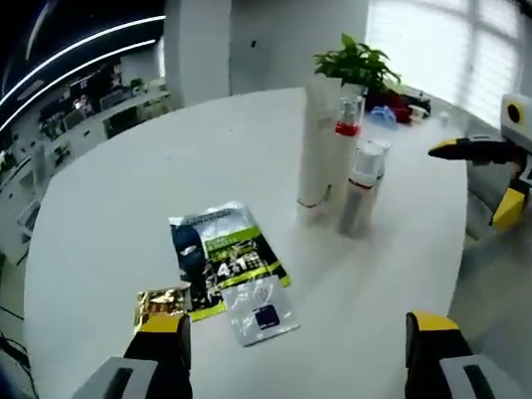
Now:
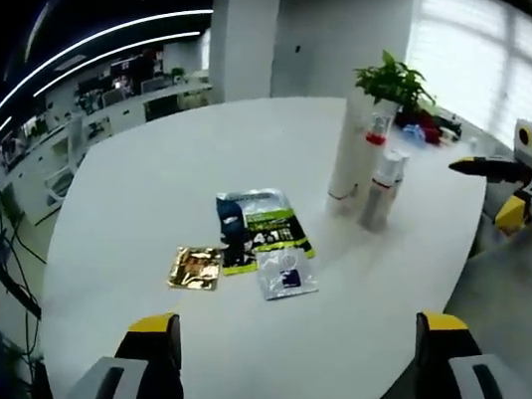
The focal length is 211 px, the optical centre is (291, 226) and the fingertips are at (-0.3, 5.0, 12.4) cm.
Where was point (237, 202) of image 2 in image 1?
[194, 226]
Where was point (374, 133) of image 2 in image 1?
[345, 123]
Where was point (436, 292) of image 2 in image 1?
[432, 295]
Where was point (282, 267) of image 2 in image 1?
[254, 303]
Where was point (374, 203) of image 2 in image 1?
[354, 207]
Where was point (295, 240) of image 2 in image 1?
[266, 266]
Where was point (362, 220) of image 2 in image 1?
[341, 227]
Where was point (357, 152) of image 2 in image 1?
[325, 148]
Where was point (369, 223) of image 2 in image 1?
[349, 230]
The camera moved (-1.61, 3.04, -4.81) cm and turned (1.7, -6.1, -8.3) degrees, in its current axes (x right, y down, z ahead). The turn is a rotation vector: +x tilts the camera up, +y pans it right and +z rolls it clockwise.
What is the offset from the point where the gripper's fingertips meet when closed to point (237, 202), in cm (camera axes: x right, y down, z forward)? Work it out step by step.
Match in image 1: (194, 226)
Lens distortion: small
Without the rotation = (194, 226) rotated by (-1.7, 6.1, 8.3) degrees = (221, 220)
Parallax in y = 220 - 202 = 18 px
Pixels from centre = 220 - 226 = -6 px
Depth = (focal length · move down - pixels from centre · move ahead) / parallax = (211 · 3.04 - (-6) · (-4.81)) / 18 = (641.44 - 28.86) / 18 = 612.58 / 18 = 34.0 cm
Right of the camera ≈ -9.0 cm
Down from the camera ≈ -4.0 cm
From the fingertips = (right, down, depth) - fingertips = (-9.0, -4.0, 34.0) - (-0.3, 5.0, 12.4) = (-8.7, -9.0, 21.6) cm
Would the fingertips close on that exact spot? no
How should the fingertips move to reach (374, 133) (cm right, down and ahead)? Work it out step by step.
Match in image 1: (345, 123)
Lens distortion: too large to triangulate
Estimated depth ≈ 27.1 cm
Right of the camera ≈ 12.1 cm
Down from the camera ≈ -13.6 cm
From the fingertips = (right, down, depth) - fingertips = (12.1, -13.6, 27.1) - (-0.3, 5.0, 12.4) = (12.4, -18.6, 14.7) cm
Would the fingertips close on that exact spot? no
